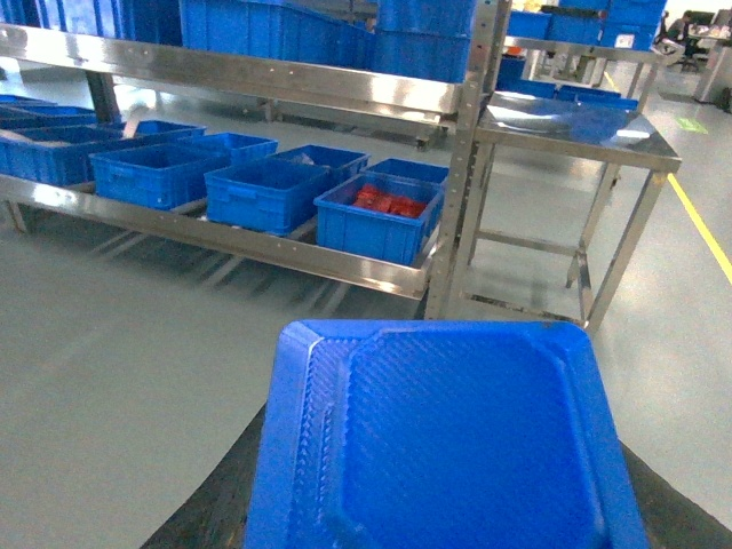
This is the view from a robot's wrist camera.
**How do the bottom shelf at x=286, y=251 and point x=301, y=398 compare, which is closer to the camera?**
point x=301, y=398

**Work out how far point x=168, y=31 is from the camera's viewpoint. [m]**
1.46 metres

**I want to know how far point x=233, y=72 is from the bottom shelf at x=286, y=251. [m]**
0.55 metres

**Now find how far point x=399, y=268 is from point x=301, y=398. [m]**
1.38 metres

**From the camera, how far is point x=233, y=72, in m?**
1.27 metres

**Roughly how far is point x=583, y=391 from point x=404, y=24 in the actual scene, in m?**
1.70 metres

